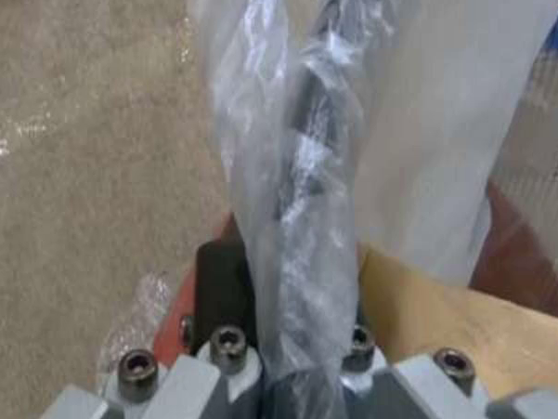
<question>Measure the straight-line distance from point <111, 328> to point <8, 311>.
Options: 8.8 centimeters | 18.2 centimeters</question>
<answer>8.8 centimeters</answer>
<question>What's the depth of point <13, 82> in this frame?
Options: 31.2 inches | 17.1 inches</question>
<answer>17.1 inches</answer>
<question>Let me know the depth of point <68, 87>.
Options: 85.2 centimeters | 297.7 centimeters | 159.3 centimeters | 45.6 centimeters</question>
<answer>45.6 centimeters</answer>
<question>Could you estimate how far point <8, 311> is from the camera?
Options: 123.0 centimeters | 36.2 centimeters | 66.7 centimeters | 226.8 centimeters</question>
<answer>36.2 centimeters</answer>
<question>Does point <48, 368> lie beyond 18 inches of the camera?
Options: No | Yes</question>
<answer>No</answer>
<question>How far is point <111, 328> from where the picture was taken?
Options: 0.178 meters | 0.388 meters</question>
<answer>0.388 meters</answer>
